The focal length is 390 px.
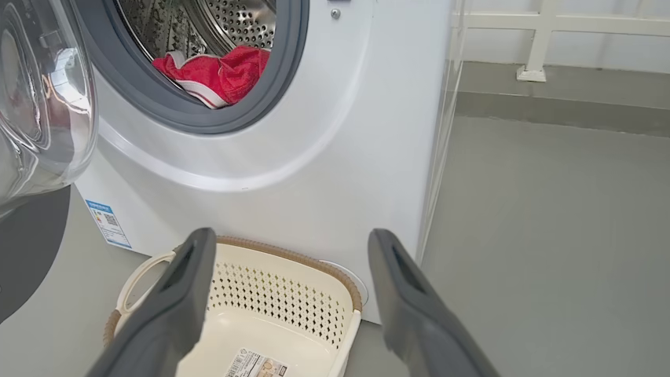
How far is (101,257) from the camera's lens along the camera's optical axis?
74.6 cm

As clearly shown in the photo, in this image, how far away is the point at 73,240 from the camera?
0.782m

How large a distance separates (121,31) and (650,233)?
97.5 cm

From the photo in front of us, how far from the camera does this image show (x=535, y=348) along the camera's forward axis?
23.02 inches

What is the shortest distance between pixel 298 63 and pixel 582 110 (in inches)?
38.03

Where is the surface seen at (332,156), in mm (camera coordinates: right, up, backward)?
(-5, 35, -437)

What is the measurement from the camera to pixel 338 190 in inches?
18.20

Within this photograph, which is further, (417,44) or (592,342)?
(592,342)

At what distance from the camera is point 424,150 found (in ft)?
1.315

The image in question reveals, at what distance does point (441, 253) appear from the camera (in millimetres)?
747

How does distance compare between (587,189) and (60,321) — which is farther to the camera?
(587,189)

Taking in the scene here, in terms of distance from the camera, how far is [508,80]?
1.214 meters

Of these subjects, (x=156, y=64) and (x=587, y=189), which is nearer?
(x=156, y=64)

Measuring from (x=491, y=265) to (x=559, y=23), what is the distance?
81.0cm

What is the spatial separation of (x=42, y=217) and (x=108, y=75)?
24.5 centimetres

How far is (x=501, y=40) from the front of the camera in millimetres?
1281

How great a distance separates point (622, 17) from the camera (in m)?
1.135

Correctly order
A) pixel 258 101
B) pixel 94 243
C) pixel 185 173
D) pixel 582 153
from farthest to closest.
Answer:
pixel 582 153 → pixel 94 243 → pixel 185 173 → pixel 258 101

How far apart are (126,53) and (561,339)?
2.489 feet

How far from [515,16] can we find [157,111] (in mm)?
1079

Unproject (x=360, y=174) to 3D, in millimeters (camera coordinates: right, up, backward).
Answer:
(26, 15, -439)

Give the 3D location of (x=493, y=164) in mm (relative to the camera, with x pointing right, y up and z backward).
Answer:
(373, 56, -990)

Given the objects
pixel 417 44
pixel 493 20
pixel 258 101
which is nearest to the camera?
pixel 417 44
